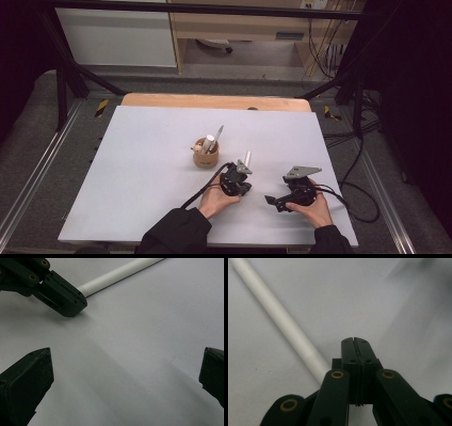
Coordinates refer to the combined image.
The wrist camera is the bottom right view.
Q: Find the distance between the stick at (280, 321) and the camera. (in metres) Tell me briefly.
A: The z-distance from the camera to the stick at (280, 321) is 0.119 m.
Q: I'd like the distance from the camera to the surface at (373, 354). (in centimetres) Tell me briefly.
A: The surface at (373, 354) sits 8.0 cm from the camera.
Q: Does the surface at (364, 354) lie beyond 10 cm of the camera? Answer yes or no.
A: no
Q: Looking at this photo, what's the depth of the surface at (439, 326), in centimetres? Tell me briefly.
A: The distance between the lens and the surface at (439, 326) is 13.7 cm.
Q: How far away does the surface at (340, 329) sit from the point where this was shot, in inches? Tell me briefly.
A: From where the picture was taken, the surface at (340, 329) is about 4.9 in away.
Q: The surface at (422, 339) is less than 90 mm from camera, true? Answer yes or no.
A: no
